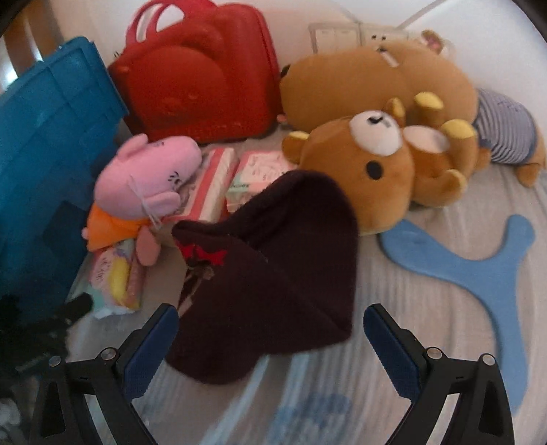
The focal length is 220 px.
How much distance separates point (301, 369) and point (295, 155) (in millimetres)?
200

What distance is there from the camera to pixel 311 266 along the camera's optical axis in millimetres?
134

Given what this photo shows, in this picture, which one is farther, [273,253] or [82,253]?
[82,253]

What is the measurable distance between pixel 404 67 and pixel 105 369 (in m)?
0.337

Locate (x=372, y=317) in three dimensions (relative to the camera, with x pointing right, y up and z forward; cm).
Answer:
(4.7, -4.4, 9.2)

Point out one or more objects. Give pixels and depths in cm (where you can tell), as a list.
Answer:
- small brown bear (378,165): 15.1 cm
- dark knit hat (272,282): 12.5 cm
- blue boomerang (469,268)
- red case (199,78): 24.9 cm

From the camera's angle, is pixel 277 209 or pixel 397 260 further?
pixel 397 260

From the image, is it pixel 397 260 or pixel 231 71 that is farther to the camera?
pixel 231 71

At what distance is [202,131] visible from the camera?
337mm

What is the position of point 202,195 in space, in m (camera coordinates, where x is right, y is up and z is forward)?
(-0.071, 0.027, 0.217)

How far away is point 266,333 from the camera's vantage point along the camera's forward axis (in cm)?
11.9

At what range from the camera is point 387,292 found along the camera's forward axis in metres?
0.166

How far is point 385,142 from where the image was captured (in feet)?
0.482

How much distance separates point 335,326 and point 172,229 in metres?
0.158

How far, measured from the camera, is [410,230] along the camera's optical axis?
0.625ft

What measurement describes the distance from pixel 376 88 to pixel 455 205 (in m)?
0.162

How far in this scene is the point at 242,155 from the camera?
257mm

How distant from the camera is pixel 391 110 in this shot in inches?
7.81
